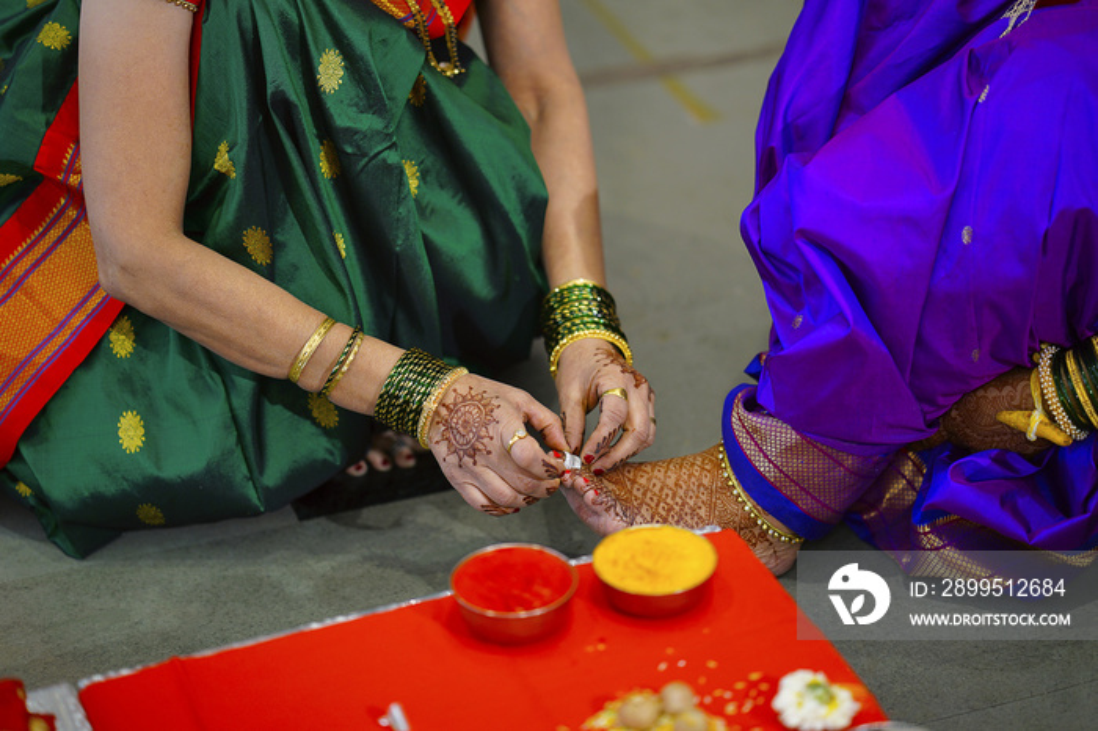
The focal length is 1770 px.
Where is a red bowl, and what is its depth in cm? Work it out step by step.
Location: (513, 592)
Opposite edges: (454, 593), (574, 590)
Apparent size = sqrt((574 - 454)^2 + (593 - 590)^2) = 120 px
Actual size: about 9.3 cm
Distance = focal length * actual size / apparent size = 1770 * 9.3 / 120 = 137.2 cm
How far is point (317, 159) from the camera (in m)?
1.736
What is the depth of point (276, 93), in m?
1.694
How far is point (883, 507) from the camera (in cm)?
177.5
